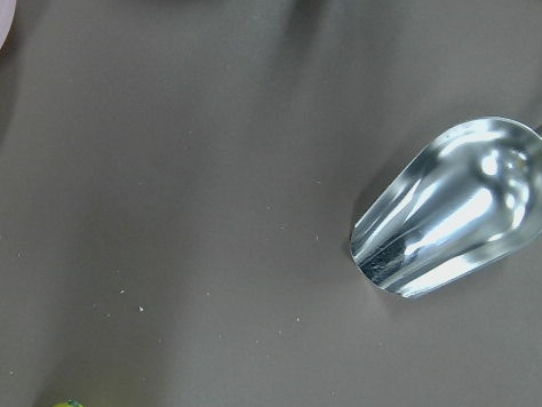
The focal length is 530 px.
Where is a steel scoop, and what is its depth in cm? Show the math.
Position in the image: (476, 196)
Edges: (452, 129), (510, 253)
Size in pixels = √((510 − 452)² + (253 − 129)²) = 137 px
True size ≈ 9.8 cm
Distance = focal length × true size ÷ size in pixels = 530 × 9.8 ÷ 137 = 37.9 cm
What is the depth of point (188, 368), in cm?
39.5
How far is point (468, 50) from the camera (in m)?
0.408
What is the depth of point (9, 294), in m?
0.395
